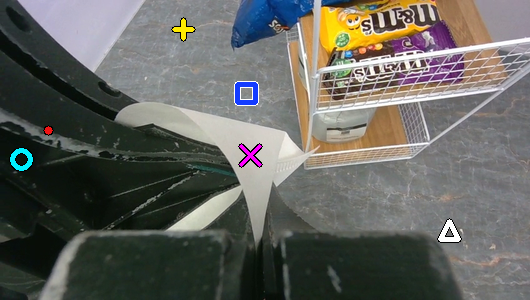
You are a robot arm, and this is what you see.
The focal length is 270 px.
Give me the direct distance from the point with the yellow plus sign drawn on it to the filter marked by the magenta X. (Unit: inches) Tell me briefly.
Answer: Somewhere around 26.2 inches.
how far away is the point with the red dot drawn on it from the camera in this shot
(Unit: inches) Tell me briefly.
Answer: Roughly 2.9 inches.
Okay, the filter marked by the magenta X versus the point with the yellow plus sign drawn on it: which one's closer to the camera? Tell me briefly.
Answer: That would be the filter marked by the magenta X.
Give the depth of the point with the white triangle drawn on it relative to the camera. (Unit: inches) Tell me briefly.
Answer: 17.7 inches from the camera.
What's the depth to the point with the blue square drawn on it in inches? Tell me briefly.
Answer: 23.4 inches.
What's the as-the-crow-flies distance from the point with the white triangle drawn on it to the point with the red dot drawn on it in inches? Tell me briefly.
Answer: About 21.5 inches, straight-line.
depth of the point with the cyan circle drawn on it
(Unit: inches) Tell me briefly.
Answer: I'd say 3.1 inches.
